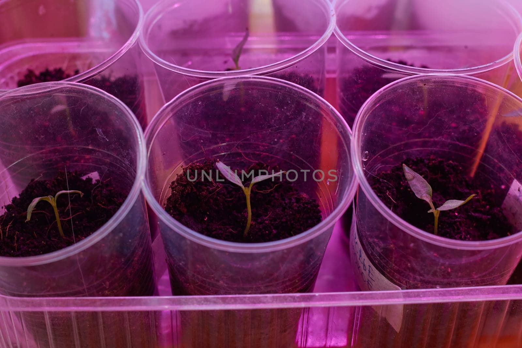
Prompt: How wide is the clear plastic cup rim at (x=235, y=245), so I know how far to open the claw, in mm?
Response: about 71mm

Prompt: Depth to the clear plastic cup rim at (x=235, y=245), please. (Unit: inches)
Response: about 8.8in

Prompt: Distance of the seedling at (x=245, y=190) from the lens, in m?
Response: about 0.256m

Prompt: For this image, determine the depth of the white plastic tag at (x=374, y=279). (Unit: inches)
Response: about 10.1in

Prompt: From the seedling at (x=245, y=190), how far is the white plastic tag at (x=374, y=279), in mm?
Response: about 59mm

